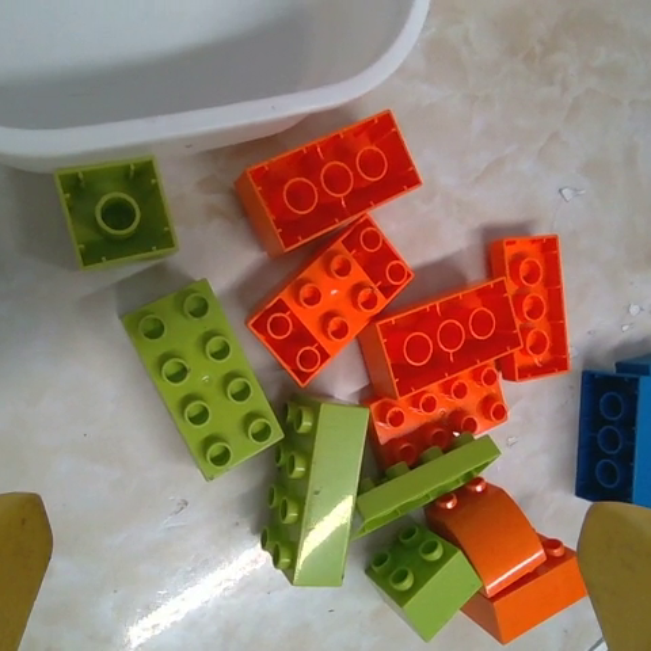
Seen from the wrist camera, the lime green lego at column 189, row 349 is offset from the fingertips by 4 cm left.
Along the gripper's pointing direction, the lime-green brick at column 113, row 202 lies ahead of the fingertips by 10 cm.
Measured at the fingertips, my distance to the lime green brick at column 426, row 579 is 13 cm.
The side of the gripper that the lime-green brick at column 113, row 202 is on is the left.
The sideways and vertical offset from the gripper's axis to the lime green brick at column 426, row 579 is 4 cm right and 10 cm down.
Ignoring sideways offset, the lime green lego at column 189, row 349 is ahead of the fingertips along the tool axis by 9 cm.
